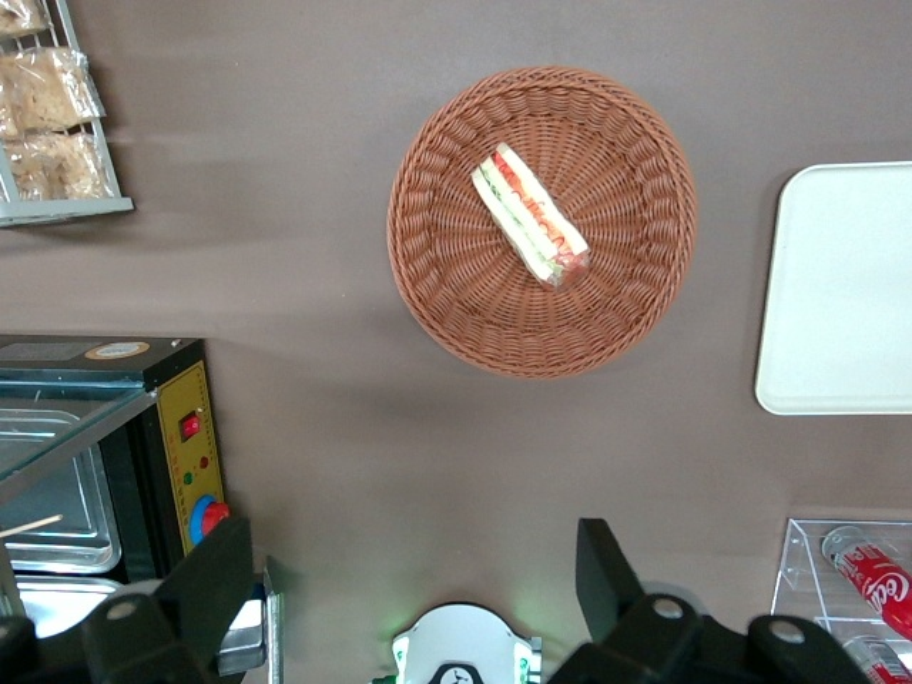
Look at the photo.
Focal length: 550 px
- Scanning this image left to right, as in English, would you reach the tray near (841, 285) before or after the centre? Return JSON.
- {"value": "after"}
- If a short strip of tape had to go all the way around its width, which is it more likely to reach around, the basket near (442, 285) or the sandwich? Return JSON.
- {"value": "the sandwich"}
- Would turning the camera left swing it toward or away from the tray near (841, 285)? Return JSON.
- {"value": "away from"}
